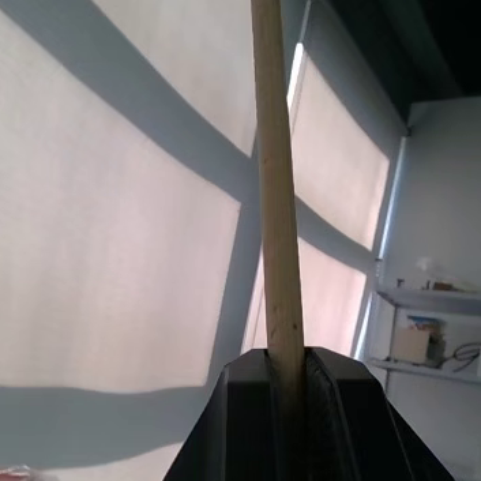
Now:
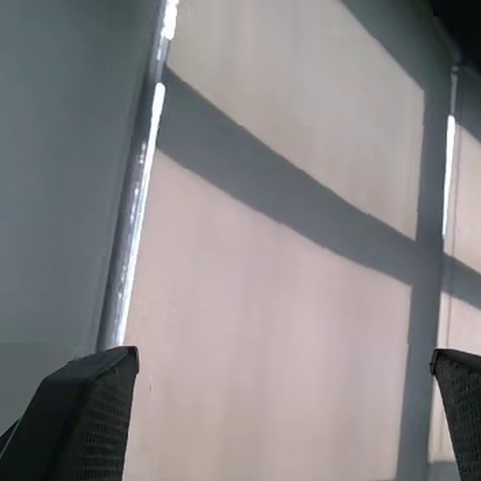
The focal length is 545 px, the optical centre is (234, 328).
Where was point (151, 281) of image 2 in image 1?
out of view
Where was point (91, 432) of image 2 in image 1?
on the gripper
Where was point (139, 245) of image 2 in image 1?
out of view
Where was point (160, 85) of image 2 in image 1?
out of view
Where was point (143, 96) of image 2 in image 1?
out of view
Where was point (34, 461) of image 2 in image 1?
on the gripper
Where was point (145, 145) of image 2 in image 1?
out of view
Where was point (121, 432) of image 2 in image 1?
on the gripper
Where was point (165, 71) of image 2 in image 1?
out of view
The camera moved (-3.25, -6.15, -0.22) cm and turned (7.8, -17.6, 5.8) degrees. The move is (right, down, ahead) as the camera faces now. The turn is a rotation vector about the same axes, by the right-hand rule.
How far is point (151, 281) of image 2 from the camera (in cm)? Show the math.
Match in image 1: out of view, so can't triangulate
Depth by eye ≈ 103.4 cm
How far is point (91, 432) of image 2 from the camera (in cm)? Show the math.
Match in image 1: it moves with the camera, so can't triangulate
Depth by eye ≈ 7.8 cm
